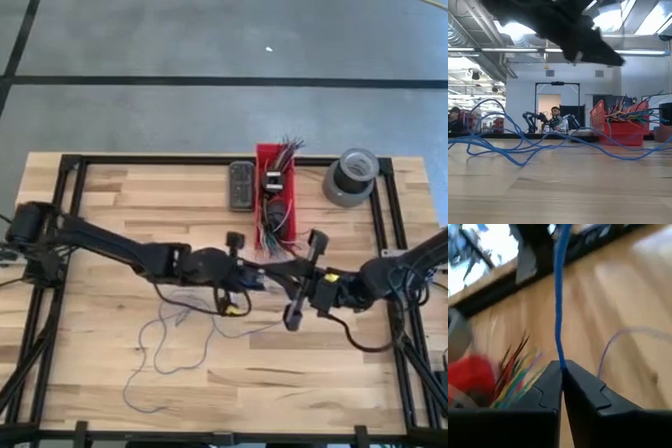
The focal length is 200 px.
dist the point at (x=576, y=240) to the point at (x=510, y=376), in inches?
13.3 inches
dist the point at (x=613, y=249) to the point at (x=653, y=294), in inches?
5.9 inches
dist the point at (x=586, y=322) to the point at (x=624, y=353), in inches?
3.2 inches
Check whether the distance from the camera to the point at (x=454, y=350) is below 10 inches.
No
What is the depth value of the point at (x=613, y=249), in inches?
15.6 inches
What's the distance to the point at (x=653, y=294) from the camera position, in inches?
11.6 inches
